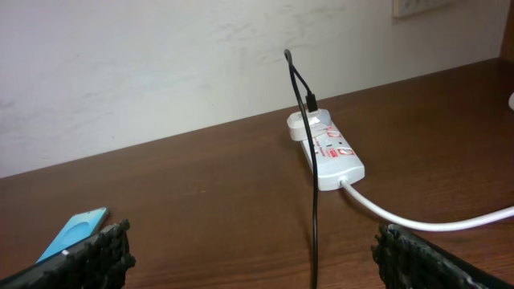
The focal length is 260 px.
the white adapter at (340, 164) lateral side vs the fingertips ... Right
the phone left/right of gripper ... Left
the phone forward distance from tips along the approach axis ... 239mm
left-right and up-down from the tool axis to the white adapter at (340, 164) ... Right: 113mm and down: 98mm
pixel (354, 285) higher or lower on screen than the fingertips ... Lower
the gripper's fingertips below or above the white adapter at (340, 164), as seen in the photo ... Below
